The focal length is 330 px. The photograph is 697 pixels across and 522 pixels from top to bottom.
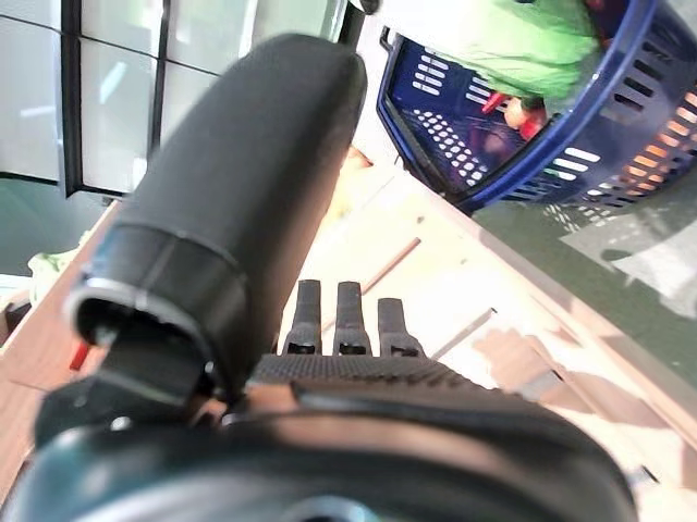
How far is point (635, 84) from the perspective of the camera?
0.941 feet

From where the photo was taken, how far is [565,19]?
0.39m

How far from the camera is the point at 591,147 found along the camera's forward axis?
0.32m

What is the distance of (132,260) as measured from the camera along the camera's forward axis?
0.05 meters

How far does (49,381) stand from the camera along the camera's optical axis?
1.163ft

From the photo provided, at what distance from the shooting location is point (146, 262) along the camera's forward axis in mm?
51

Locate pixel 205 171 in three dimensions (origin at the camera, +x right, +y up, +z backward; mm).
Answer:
(-21, 16, -60)

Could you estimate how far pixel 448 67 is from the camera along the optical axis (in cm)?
63.5

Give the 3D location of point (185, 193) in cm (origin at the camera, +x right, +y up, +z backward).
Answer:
(-2.3, 1.2, -5.7)

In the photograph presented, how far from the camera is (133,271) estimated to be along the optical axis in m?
0.05

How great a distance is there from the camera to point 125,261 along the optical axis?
5.0 cm
